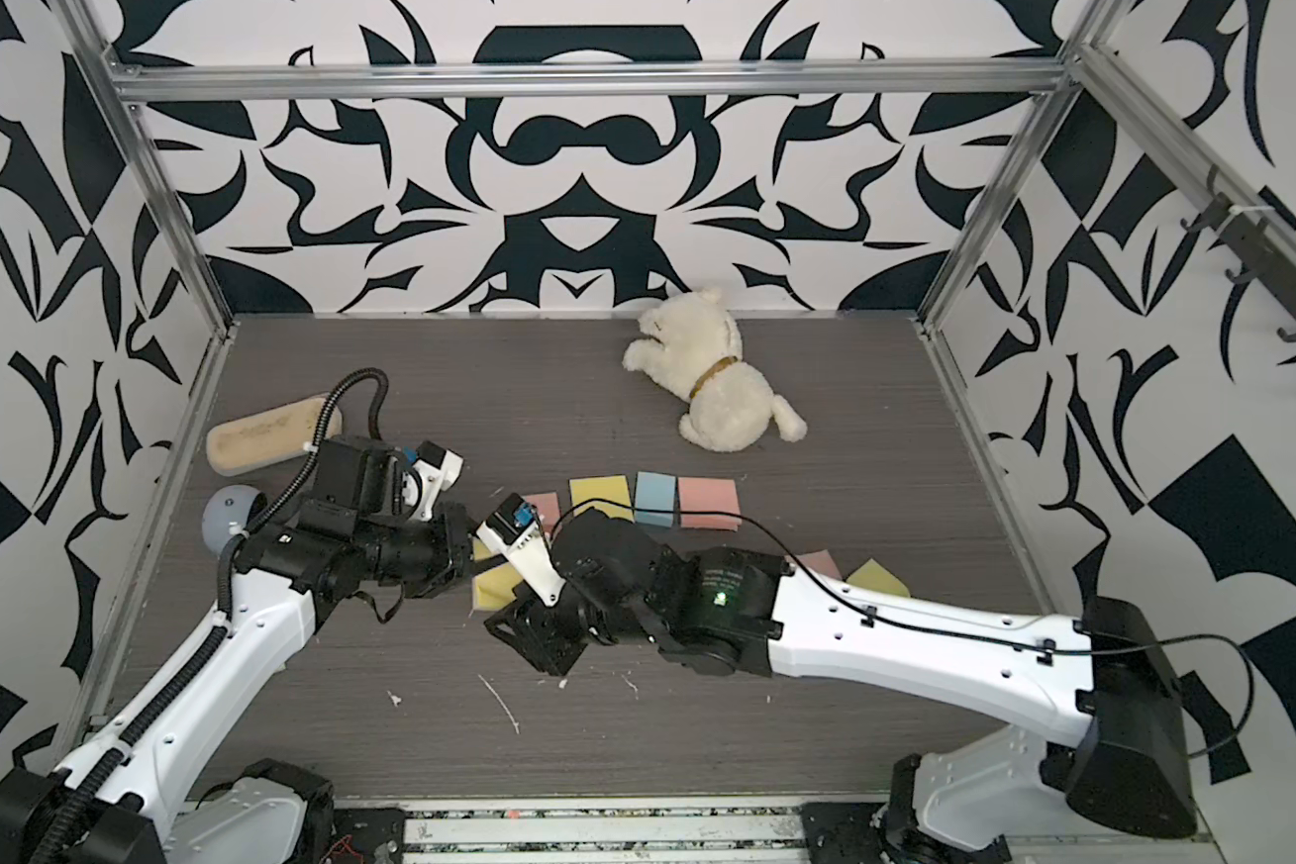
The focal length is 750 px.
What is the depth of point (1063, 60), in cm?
92.7
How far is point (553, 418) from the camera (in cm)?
109.8
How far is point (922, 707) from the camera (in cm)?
47.8
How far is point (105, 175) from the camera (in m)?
0.983
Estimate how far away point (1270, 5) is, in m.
0.695
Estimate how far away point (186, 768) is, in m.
0.446
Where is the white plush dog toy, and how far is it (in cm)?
(691, 345), 105.4 cm
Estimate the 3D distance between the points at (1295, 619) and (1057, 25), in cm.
68.9
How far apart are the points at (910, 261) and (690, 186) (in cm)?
38.7
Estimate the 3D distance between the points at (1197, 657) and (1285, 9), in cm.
62.6
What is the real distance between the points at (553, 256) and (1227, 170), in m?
0.785
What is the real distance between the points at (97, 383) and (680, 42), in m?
0.841
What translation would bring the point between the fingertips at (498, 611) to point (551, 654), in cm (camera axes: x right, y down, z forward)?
5.0, 0.8, -9.6
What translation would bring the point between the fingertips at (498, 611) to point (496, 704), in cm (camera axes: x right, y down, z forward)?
-1.0, 14.3, 13.0
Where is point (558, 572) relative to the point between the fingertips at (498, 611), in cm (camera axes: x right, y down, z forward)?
5.5, -7.9, -17.7
